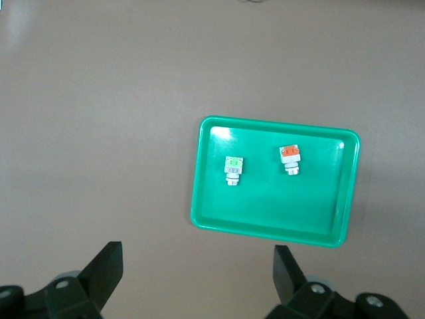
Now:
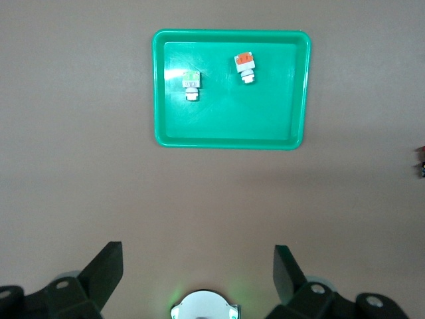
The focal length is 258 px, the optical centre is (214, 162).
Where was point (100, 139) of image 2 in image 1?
[135, 210]
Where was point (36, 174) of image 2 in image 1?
[66, 236]
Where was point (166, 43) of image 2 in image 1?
[213, 127]
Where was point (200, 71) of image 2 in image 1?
[244, 157]
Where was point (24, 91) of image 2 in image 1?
[72, 156]
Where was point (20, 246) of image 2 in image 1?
hidden
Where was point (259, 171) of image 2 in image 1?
hidden
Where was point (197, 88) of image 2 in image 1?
[239, 175]
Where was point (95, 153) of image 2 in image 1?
[128, 223]
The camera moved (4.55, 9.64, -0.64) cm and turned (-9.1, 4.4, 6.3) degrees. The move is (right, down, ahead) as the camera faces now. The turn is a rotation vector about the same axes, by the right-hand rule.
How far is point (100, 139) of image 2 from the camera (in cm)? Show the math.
Match in image 1: (135, 210)
Lens distortion: small
With the camera's turn undone = (135, 210) rotated by (9.1, -4.4, -6.3) degrees = (118, 179)
Disparity in y = 179 − 139 = 40 px
Pixels from centre = 179 − 162 = 17 px
Depth = (focal length × move down − pixels from centre × move ahead) ÷ disparity = (258 × 9.64 − 17 × (-0.64)) ÷ 40 = (2487.12 − (-10.88)) ÷ 40 = 2498 ÷ 40 = 62.5 cm
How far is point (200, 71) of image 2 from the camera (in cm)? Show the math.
Match in image 1: (244, 157)
Lens distortion: small
With the camera's turn undone = (244, 157) rotated by (9.1, -4.4, -6.3) degrees = (221, 114)
Disparity in y = 114 − 71 = 43 px
Pixels from centre = 114 − 162 = -48 px
Depth = (focal length × move down − pixels from centre × move ahead) ÷ disparity = (258 × 9.64 − (-48) × (-0.64)) ÷ 43 = (2487.12 − 30.72) ÷ 43 = 2456.4 ÷ 43 = 57.1 cm
